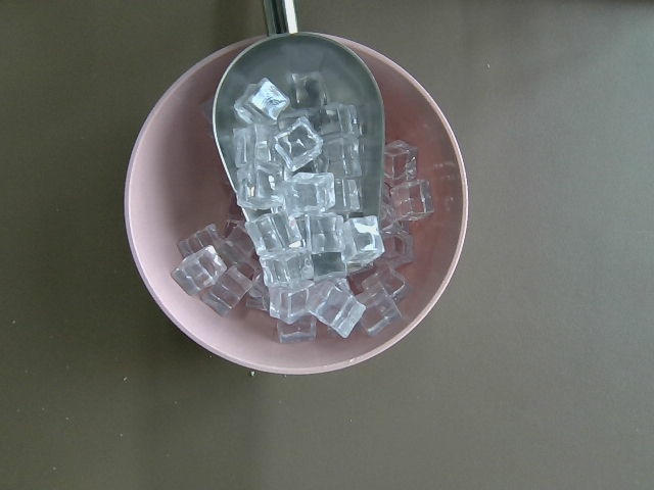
The depth of the pink ice bowl at (180, 194) is 12.6 inches.
Going straight from the pink ice bowl at (180, 194) to the spot at (421, 449) covers 10.3 inches.
The camera is separated from the spot at (596, 233) by 14.6 inches.
The actual distance between the spot at (562, 397) and the spot at (530, 387) is close to 1.0 inches.
Subtracting the depth of the spot at (202, 239) from that of the spot at (571, 337) gives 1.9 inches.
